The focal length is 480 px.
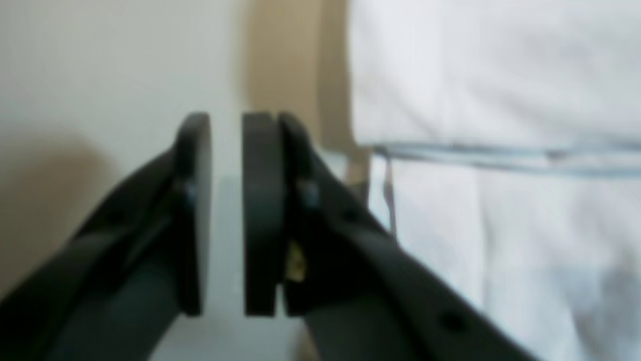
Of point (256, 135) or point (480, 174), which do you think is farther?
point (480, 174)

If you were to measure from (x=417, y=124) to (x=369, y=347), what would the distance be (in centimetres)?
10.8

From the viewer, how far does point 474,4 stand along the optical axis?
17.6cm

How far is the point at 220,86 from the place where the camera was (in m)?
0.199

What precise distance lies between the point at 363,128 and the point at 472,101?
0.038 meters

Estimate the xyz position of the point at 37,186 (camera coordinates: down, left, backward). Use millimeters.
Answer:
(3, 142, -221)

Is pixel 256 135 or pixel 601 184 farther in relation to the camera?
pixel 601 184

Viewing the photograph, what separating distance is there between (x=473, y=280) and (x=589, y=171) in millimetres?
51

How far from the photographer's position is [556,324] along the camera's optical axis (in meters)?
0.179

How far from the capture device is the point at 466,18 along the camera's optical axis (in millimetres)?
177

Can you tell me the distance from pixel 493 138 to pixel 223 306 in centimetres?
12.8

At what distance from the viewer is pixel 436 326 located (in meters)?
0.066

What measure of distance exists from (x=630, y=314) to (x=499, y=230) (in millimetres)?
47

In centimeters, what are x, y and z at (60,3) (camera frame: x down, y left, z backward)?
(-8.5, 12.4, -20.9)

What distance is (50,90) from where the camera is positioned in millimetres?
215

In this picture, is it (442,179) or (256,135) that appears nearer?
(256,135)

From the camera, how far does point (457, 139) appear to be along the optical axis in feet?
0.570

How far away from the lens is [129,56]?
0.677 ft

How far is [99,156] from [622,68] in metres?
0.206

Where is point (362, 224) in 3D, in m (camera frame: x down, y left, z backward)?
(0.008, -0.007, -0.089)

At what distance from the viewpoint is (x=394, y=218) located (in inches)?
7.18
